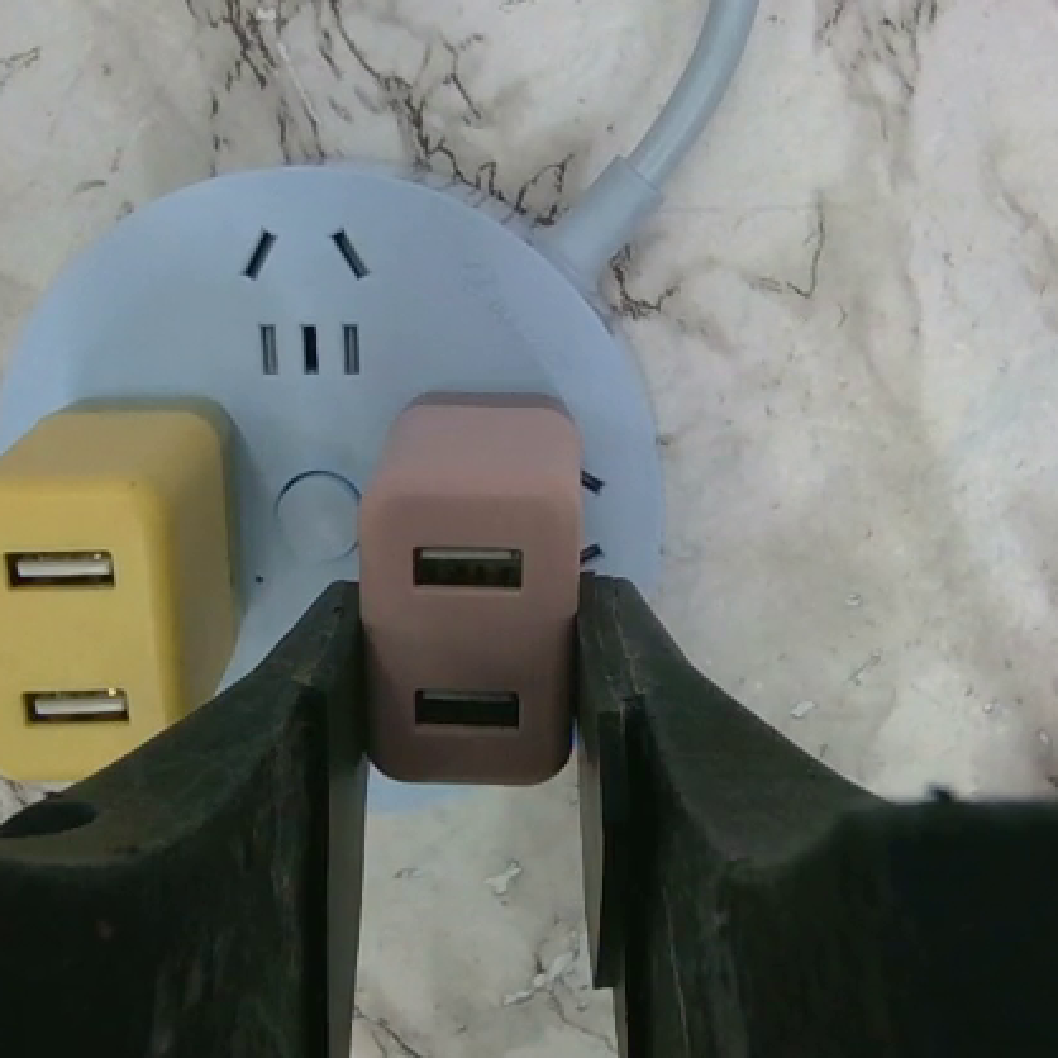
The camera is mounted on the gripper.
Q1. Getting the brownish-pink USB plug located at (474, 494) to the yellow plug located at (94, 517) means moving it which way on screen, right or left?
A1. Left.

Q2. Estimate the width of the brownish-pink USB plug located at (474, 494): is it above 5 centimeters?
A2. No.

